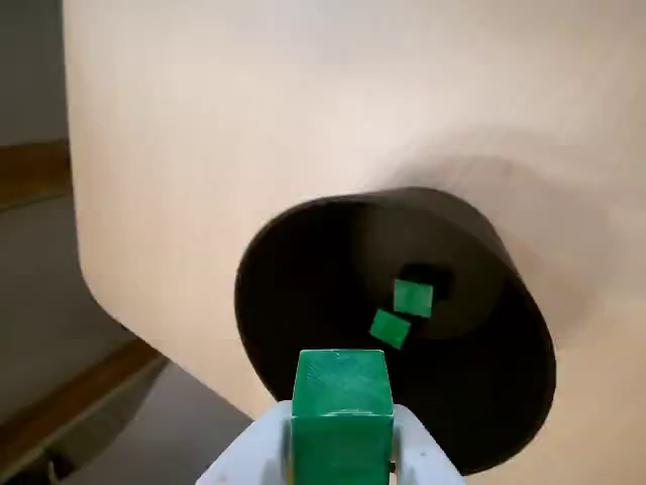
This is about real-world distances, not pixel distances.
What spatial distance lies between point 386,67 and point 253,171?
4.13 inches

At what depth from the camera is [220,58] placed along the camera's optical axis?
22.0 centimetres

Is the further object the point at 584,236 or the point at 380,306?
the point at 380,306

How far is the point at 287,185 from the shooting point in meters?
0.234

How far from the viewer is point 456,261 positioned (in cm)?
21.7

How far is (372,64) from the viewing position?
0.181 m

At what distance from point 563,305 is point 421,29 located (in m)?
0.162

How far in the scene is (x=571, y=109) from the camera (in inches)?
6.02

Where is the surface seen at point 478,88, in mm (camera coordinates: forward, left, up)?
(165, -86, 83)

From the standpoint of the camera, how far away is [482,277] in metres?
0.215

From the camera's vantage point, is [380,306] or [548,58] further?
[380,306]

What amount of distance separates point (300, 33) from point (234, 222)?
5.23 inches

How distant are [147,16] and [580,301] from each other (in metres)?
0.316

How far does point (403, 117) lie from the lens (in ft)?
0.605

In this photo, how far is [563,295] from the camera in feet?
0.627

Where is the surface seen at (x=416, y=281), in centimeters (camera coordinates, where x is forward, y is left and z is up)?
(21.6, -7.5, -1.0)
